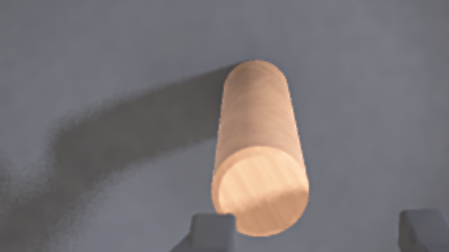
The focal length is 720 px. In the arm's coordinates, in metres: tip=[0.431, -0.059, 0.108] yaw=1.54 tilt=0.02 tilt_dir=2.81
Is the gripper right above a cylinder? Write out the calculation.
Cylinder: pixel (259, 153)
Where the gripper would land: (286, 79)
Error right in the image ≈ -0.009 m
Error up in the image ≈ 0.005 m, ignoring height (the point only appears below the landing spot because of the viewpoint)
Image right, in the arm's axes = (cos(yaw), sin(yaw)) = (cos(1.54), sin(1.54)) = (0.031, 1.000)
Image up, in the arm's axes = (-sin(yaw), cos(yaw)) = (-1.000, 0.031)
Move = error right · image right + error up · image up = -0.009 · (0.031, 1.000) + 0.005 · (-1.000, 0.031) = (-0.005, -0.009) m
Target = tip + move = (0.431, -0.059) + (-0.005, -0.009) = (0.426, -0.068) m
Length of the move = √((-0.005)² + (-0.009)²) = 0.010 m
Lined up (within 0.02 m)? 0.010 < 0.02, so yes
